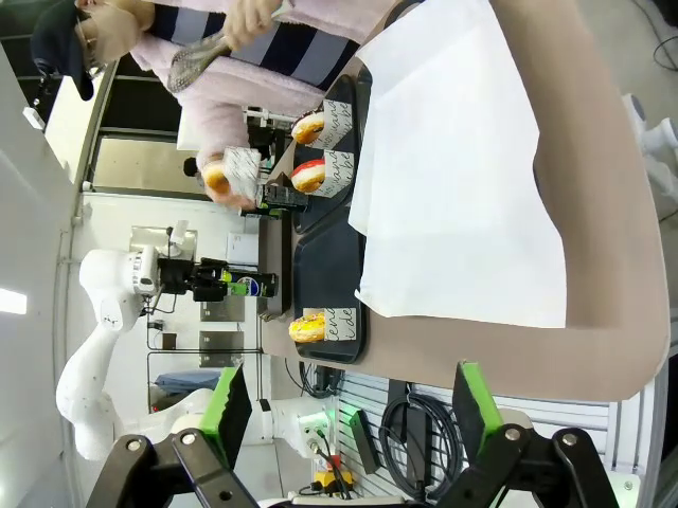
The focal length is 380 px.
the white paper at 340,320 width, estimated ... 5 cm.
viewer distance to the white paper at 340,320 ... 60 cm.
